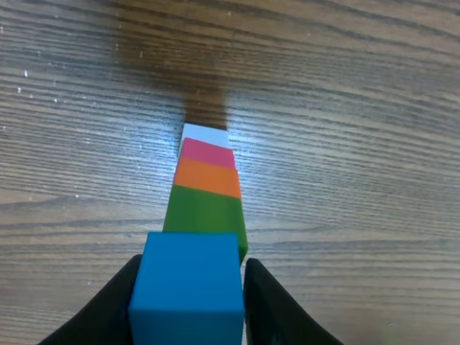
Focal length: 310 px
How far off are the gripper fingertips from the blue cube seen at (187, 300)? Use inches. 1 inch.
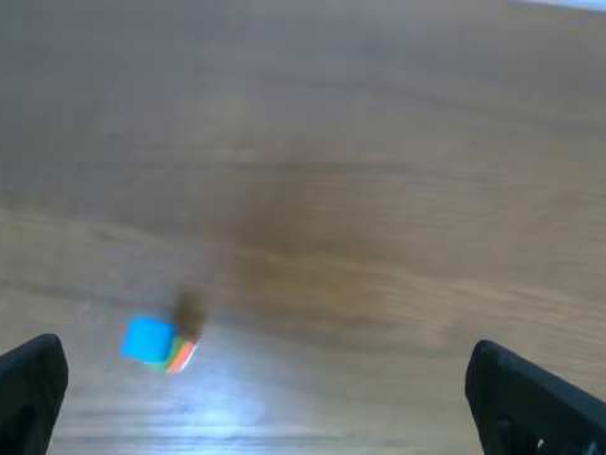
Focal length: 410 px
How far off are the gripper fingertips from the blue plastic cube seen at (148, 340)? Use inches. 9 inches.
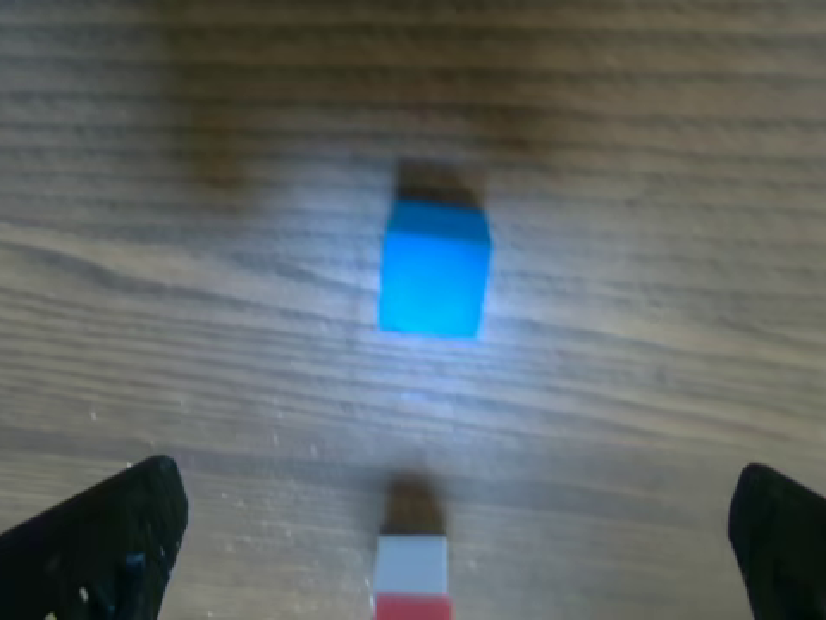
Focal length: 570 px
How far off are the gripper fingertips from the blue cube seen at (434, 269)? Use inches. 2 inches.
